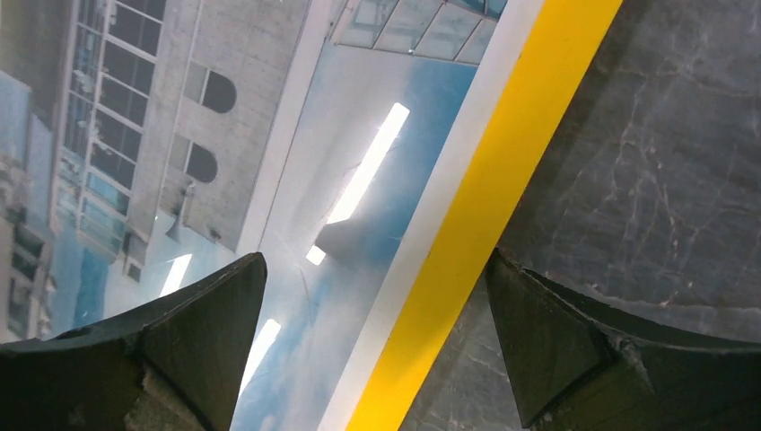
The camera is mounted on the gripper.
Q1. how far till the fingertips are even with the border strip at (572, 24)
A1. 4.2 centimetres

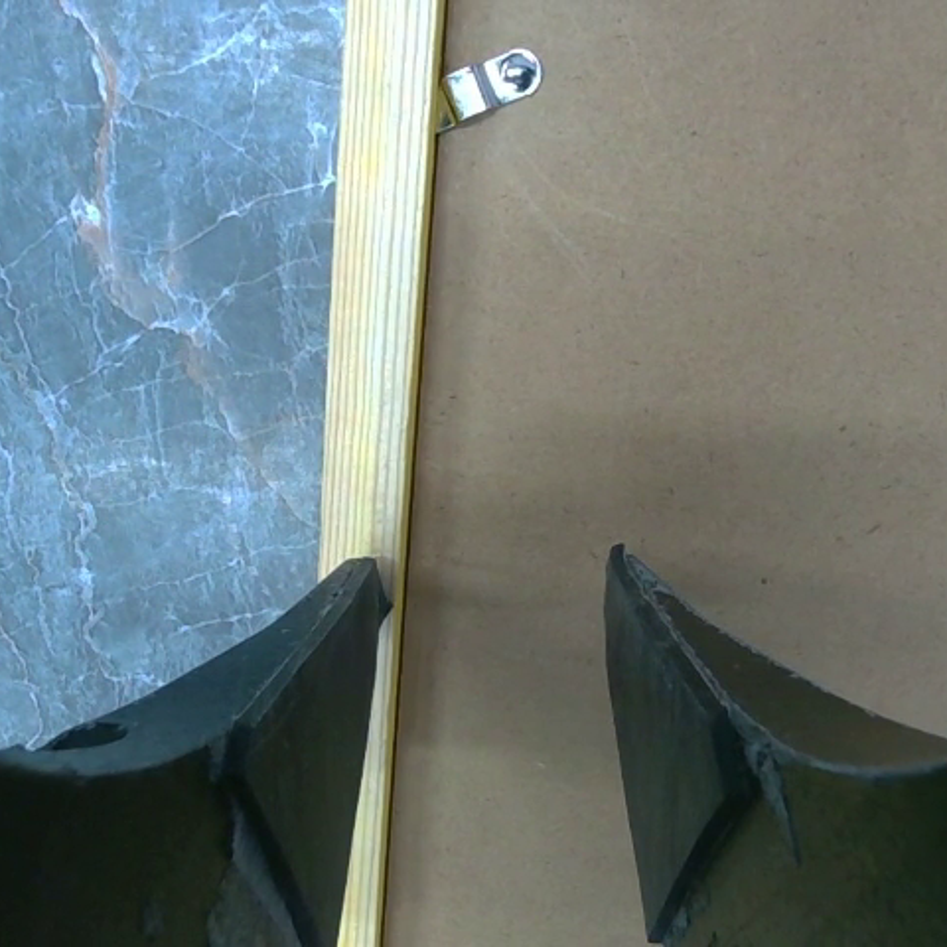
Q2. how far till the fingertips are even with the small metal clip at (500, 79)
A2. 6.3 centimetres

